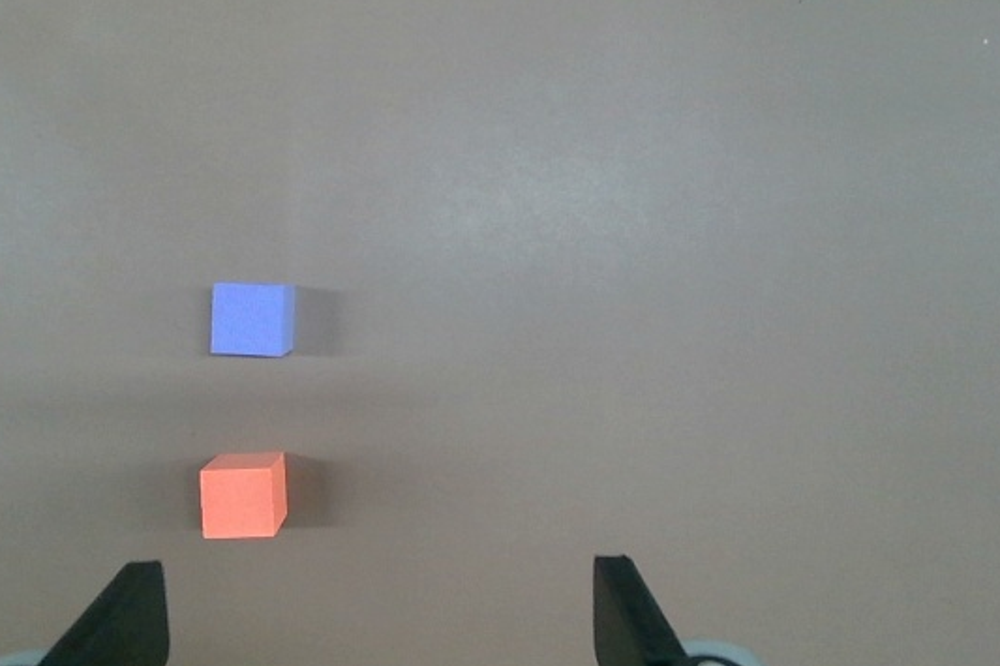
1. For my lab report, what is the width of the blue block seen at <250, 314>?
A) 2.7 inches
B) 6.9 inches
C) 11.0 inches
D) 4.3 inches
A
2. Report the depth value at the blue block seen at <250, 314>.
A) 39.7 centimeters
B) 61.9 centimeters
B
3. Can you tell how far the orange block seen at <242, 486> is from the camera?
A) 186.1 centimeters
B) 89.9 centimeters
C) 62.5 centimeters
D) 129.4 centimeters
C
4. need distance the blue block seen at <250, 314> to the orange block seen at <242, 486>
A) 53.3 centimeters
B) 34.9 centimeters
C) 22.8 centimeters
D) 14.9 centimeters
D
